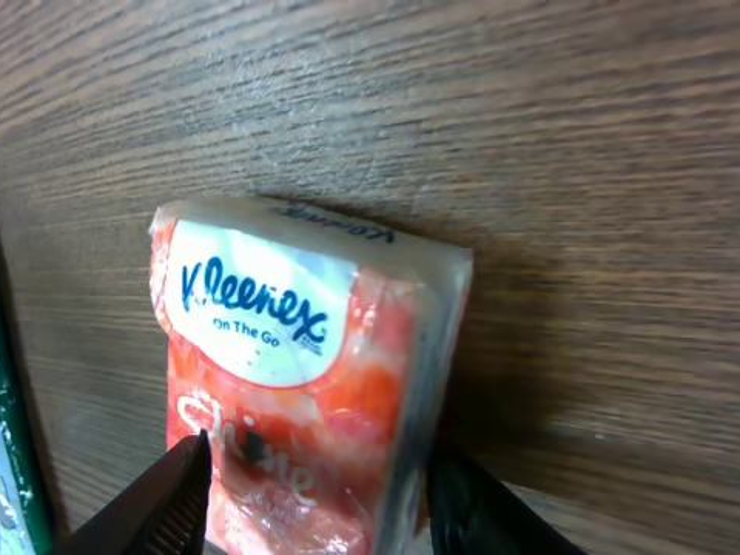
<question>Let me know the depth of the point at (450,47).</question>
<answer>0.081 m</answer>
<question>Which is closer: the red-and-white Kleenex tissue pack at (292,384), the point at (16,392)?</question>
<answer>the red-and-white Kleenex tissue pack at (292,384)</answer>
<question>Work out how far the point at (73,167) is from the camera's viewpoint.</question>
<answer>0.135 m</answer>
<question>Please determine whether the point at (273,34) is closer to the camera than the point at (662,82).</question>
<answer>no</answer>
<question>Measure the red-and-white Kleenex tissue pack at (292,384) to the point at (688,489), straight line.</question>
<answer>0.065 m</answer>
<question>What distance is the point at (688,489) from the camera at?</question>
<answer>0.084 m</answer>
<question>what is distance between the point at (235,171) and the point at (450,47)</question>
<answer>0.052 m</answer>
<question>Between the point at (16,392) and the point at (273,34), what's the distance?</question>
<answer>0.180 m</answer>
